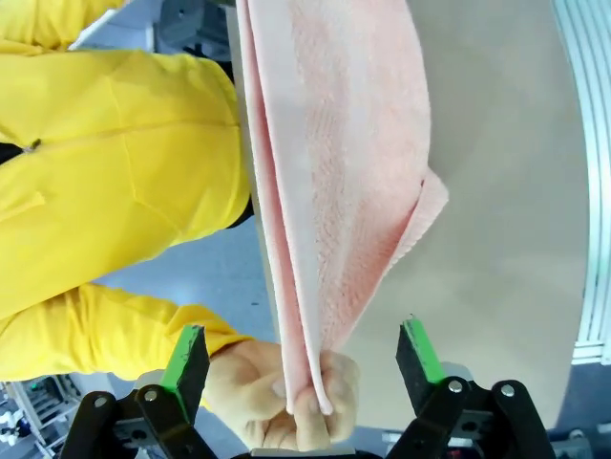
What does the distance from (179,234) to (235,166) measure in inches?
6.77

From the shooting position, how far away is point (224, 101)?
0.624 metres

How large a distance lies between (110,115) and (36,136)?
0.382 ft

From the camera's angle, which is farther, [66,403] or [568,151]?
[66,403]

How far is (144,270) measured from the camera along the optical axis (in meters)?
2.153

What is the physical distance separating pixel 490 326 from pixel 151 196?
1.946 feet

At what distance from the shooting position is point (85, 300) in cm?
40.8

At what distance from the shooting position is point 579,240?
0.431 meters

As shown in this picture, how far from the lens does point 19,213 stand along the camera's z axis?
0.312 m

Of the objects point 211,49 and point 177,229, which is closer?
point 177,229

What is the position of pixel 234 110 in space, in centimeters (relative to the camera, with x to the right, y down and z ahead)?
(-13.8, -24.4, 64.2)

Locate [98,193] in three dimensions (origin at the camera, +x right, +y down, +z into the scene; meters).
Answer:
(-0.276, -0.055, 0.406)

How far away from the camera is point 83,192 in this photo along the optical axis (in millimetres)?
384

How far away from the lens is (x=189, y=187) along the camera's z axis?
0.553 m

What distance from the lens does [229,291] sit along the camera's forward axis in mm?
1875

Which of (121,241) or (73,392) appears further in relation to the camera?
(73,392)

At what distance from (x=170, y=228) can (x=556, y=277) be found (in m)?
0.644

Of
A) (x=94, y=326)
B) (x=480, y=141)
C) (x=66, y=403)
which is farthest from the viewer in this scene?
(x=66, y=403)

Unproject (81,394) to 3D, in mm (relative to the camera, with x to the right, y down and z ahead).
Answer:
(-2721, 1946, 3293)

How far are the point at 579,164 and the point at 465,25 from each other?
11.12 inches

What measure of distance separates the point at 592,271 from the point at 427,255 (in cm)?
39.5

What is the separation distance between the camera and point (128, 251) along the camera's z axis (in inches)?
18.88

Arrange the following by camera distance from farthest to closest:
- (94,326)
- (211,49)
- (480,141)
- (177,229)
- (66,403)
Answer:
(66,403)
(211,49)
(177,229)
(480,141)
(94,326)
